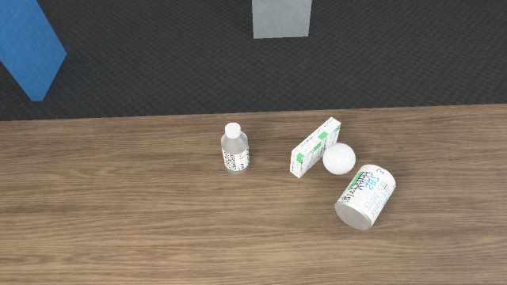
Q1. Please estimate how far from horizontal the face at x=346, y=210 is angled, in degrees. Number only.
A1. 90

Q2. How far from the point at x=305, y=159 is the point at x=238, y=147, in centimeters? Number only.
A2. 14

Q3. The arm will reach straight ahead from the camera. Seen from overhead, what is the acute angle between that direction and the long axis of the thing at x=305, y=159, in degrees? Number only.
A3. 48

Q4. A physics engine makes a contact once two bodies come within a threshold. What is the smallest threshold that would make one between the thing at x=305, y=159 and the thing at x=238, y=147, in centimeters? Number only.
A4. 9

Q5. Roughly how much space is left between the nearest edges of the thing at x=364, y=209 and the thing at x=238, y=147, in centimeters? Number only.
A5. 20

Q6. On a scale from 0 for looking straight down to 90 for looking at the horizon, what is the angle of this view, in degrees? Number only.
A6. 38

